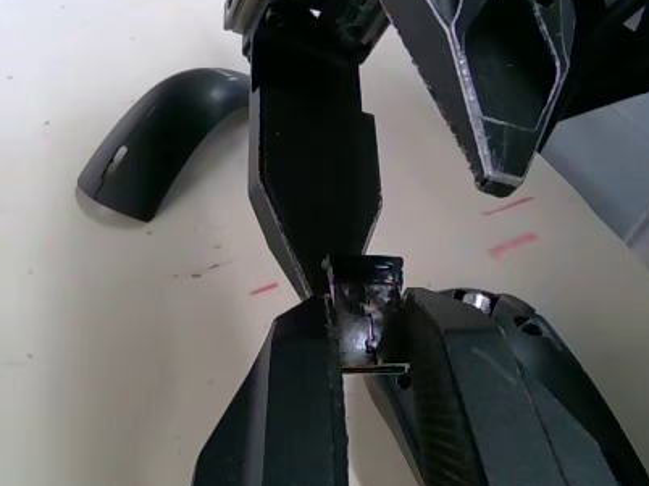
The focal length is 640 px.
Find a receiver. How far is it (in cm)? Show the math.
Location: (360, 320)
Opposite edges: (363, 255), (371, 371)
Size in pixels = √((371 − 363)² + (371 − 255)²) = 116 px
Physical size ≈ 2.0 cm
Depth = focal length × physical size ÷ size in pixels = 640 × 2.0 ÷ 116 = 11.0 cm
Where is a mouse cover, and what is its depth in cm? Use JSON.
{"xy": [155, 144], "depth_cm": 30.4}
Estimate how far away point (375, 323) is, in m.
0.104
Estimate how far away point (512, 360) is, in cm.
7.5
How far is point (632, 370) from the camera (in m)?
0.211
